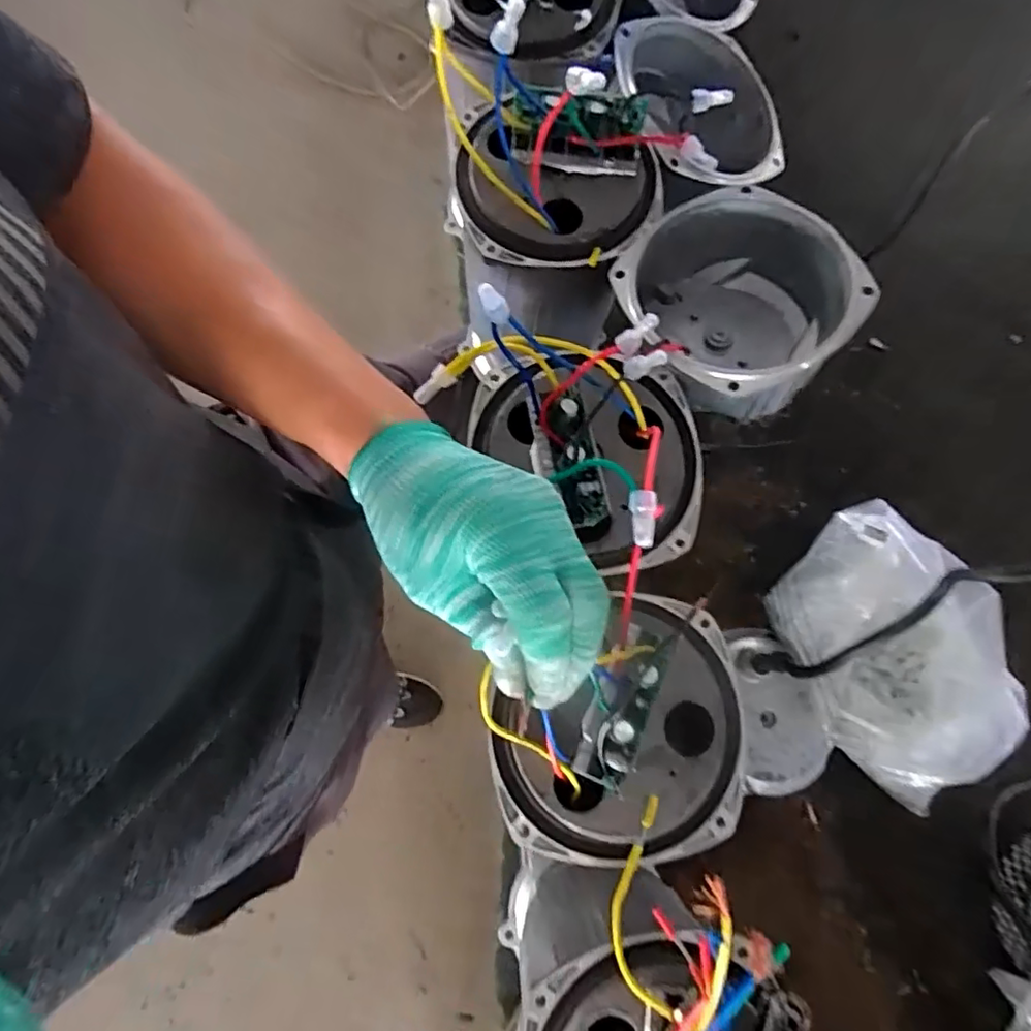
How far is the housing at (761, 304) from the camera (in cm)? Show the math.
Opposite edges: (846, 241), (688, 400)
True size ≈ 14.4 cm
Apparent size = sqrt((846 - 688)^2 + (400 - 241)^2) = 224 px
Focal length ≈ 620 px
Distance = focal length * true size / apparent size = 620 * 14.4 / 224 = 39.9 cm
